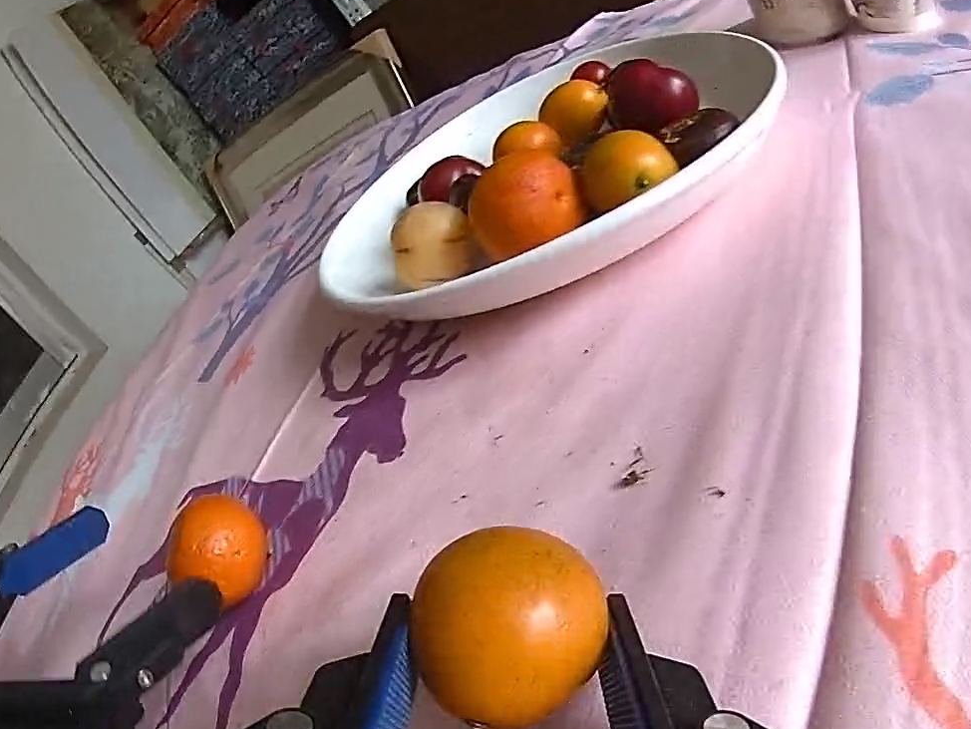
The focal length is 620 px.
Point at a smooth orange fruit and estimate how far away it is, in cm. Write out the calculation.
Position in the image: (508, 607)
Opposite edges: (424, 682), (589, 565)
Size in pixels = √((589 − 424)² + (682 − 565)²) = 202 px
True size ≈ 3.6 cm
Distance from the camera = focal length × true size ÷ size in pixels = 620 × 3.6 ÷ 202 = 11.0 cm
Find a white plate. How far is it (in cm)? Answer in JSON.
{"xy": [736, 72], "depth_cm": 25.7}
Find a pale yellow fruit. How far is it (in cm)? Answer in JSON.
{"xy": [432, 238], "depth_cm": 24.4}
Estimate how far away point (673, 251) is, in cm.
22.0
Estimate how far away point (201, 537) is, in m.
0.203
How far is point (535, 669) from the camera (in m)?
0.099
